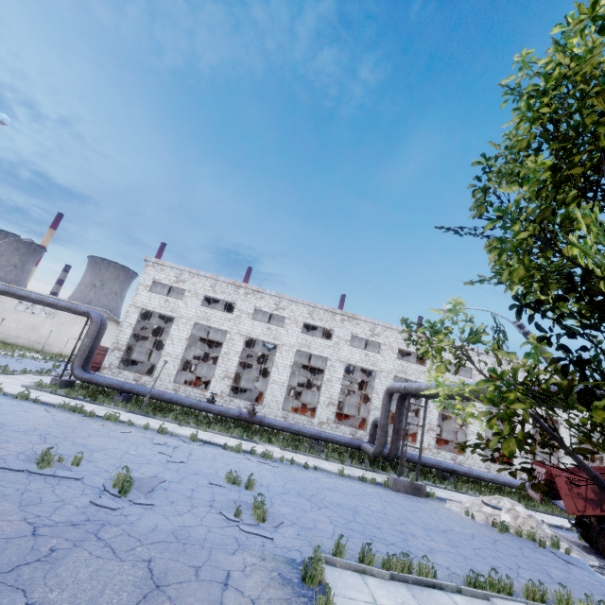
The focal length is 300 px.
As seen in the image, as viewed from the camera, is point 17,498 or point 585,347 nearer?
point 585,347

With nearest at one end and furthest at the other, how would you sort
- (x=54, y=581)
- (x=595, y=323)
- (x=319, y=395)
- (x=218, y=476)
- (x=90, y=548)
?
(x=595, y=323) → (x=54, y=581) → (x=90, y=548) → (x=218, y=476) → (x=319, y=395)

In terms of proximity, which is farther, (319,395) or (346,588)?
(319,395)

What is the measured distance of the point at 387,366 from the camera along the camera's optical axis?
27031 millimetres

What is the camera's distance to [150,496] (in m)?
7.68

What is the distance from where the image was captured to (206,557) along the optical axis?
5777mm

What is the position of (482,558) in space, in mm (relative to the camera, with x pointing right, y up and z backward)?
(5507, -7819, -9250)

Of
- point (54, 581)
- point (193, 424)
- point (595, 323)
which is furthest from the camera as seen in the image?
point (193, 424)

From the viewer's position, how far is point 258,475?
1188 centimetres

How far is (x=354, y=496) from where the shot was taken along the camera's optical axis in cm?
1225

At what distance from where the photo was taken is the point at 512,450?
371 centimetres

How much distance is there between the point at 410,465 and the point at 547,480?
24457 mm

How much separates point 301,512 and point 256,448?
8.06m

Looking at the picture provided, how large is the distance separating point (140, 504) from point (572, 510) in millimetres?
16471

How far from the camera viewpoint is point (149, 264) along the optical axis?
86.8 feet

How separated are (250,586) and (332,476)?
10.3m

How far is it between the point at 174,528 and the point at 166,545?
2.29 feet

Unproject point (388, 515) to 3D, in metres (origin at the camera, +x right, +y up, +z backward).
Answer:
(3.10, -7.74, -10.98)

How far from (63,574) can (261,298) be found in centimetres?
2301

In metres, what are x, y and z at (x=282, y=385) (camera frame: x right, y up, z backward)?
(-1.70, -6.93, -25.36)

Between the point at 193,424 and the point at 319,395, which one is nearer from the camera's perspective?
the point at 193,424

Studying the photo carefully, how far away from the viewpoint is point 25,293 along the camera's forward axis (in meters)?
20.3

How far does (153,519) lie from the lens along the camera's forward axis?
6.64 metres
